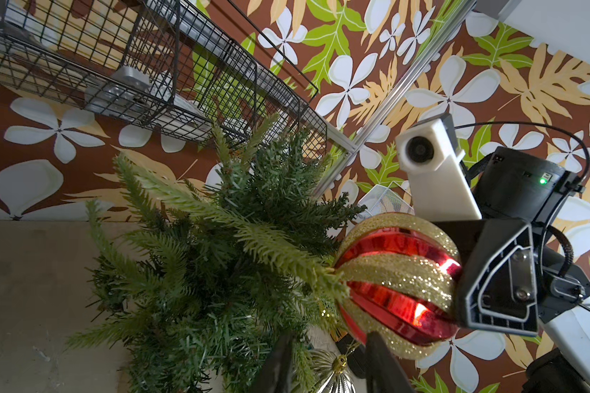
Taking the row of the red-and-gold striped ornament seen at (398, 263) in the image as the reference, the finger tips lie below it.
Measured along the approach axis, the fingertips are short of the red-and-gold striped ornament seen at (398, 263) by 27 millimeters.
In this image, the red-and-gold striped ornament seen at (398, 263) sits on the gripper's right.
